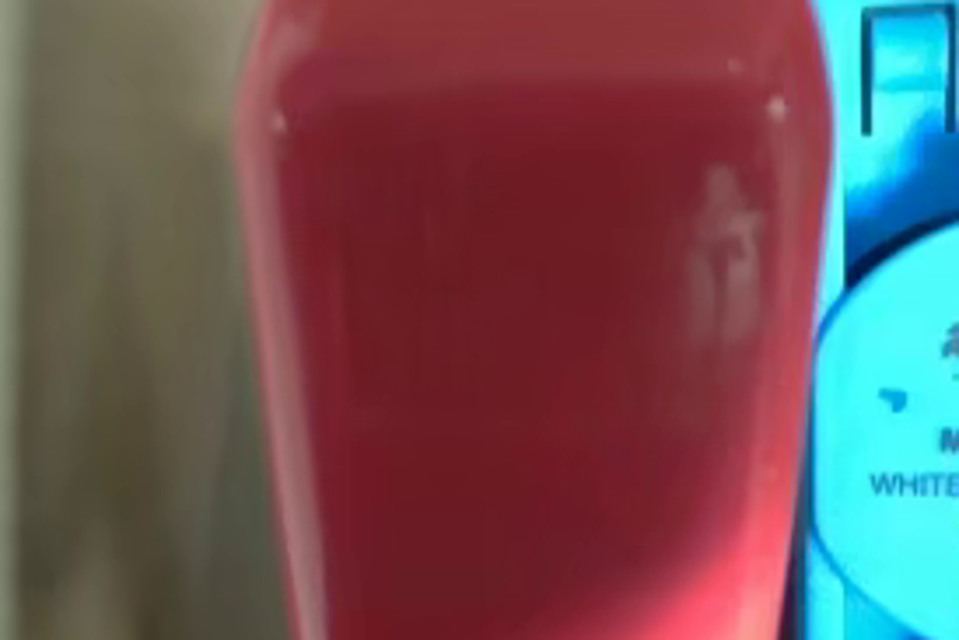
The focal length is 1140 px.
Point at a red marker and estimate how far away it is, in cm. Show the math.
Location: (540, 103)
Endpoints: (271, 445), (799, 445)
Size in the image = 799 - 271 = 528 px
Physical size ≈ 2.5 cm
Distance = focal length × physical size / size in the image = 1140 × 2.5 / 528 = 5.4 cm
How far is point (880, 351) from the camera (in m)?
0.13
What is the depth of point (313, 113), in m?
0.05
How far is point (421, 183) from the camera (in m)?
0.05
